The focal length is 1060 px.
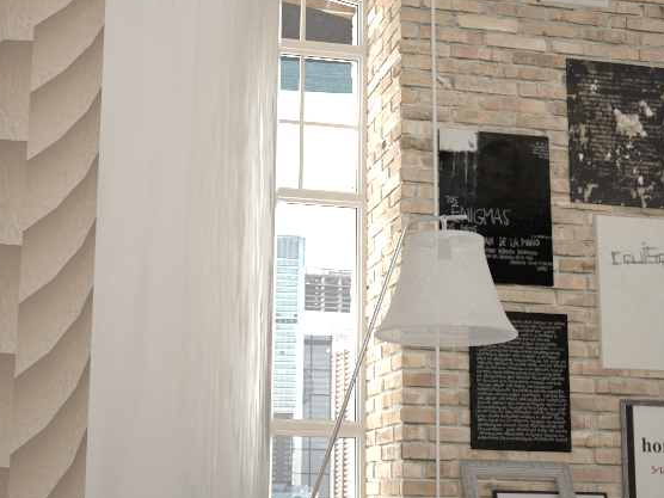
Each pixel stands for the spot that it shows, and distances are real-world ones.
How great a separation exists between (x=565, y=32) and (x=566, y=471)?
7.48 feet

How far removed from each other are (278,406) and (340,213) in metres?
1.14

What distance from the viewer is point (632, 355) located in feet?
17.6

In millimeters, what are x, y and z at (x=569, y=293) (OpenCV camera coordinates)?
(1185, 224, 5398)

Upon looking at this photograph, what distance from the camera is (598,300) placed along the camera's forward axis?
5409 mm

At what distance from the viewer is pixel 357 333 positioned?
5.80 metres

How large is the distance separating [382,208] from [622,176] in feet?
4.08

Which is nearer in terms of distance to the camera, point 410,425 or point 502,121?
point 410,425

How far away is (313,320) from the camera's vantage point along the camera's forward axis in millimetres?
5779

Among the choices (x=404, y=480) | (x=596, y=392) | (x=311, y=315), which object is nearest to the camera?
(x=404, y=480)

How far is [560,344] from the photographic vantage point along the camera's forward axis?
5.30m

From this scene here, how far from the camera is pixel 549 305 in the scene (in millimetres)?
5357

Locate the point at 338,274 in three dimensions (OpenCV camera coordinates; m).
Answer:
(0.04, 0.14, 5.87)

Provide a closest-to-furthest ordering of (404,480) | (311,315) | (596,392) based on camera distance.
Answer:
1. (404,480)
2. (596,392)
3. (311,315)

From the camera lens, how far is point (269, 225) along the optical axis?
0.20 m

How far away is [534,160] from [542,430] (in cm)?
136

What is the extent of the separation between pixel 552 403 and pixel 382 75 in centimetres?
195

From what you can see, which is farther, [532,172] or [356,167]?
[356,167]

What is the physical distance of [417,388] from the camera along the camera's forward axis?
5.11 metres

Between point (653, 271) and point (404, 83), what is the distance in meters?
1.59

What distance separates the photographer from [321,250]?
5.88m

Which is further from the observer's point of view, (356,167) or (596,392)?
(356,167)

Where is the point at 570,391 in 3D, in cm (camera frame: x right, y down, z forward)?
(117, 70, 528)
